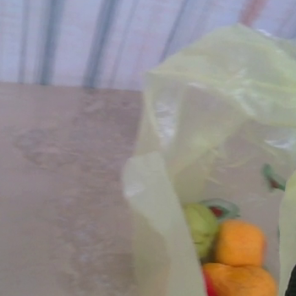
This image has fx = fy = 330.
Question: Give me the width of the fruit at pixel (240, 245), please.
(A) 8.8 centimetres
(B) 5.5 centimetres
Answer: B

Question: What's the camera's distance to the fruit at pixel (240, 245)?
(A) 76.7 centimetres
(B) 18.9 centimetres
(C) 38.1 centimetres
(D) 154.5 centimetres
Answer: C

